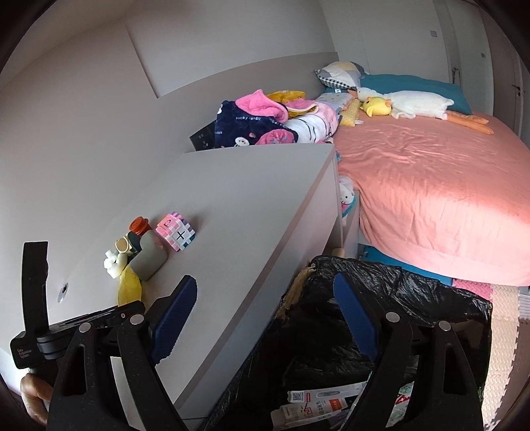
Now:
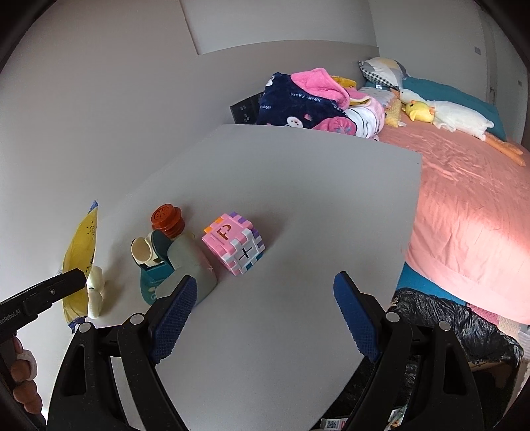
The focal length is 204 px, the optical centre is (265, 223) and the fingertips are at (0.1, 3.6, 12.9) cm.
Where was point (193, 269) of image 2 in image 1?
[151, 248]
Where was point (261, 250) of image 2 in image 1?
[192, 233]
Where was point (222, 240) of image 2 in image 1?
[165, 228]
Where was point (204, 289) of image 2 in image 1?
[158, 262]
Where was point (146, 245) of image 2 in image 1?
[125, 241]
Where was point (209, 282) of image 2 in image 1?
[162, 256]
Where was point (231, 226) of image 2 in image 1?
[171, 220]
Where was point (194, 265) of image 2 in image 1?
[151, 245]
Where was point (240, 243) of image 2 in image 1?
[174, 228]
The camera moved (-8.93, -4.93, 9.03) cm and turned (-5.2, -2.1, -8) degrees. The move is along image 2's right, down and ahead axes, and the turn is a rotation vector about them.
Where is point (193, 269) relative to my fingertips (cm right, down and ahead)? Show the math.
Match in image 1: (151, 248)
Lens distortion: large, but it has little effect on this depth
With the camera's turn undone = (151, 248) rotated by (5.2, 2.1, 8) degrees = (160, 214)
Shift in y = 214 - 269 = -55 px
Pixels from centre = 214 - 223 = -9 px
Depth = (focal length * move down - pixels from centre * move ahead) / shift = (204 * (-4.93) - (-9) * 9.03) / (-55) = (-1005.72 - (-81.27)) / (-55) = -924.45 / (-55) = 16.8 cm
Right of the camera: about -6.4 cm
Down from the camera: about 4.1 cm
From the fingertips = (right, down, depth) - fingertips = (-6.4, 4.1, 16.8) - (0.1, 3.6, 12.9) = (-6.5, 0.5, 3.9) cm
If I closed now, would that point be between the fingertips? no
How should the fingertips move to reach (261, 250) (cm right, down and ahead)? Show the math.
Match in image 1: (192, 233)
Lens distortion: too large to triangulate
Estimated depth: about 19.0 cm
Right of the camera = (x - centre x) * depth / focal length = (261 - 265) * 19.0 / 204 = -0.4 cm
Down from the camera = (y - centre y) * depth / focal length = (250 - 223) * 19.0 / 204 = 2.5 cm
From the fingertips = (right, down, depth) - fingertips = (-0.4, 2.5, 19.0) - (0.1, 3.6, 12.9) = (-0.5, -1.1, 6.1) cm
If I closed now, would that point be between the fingertips? no
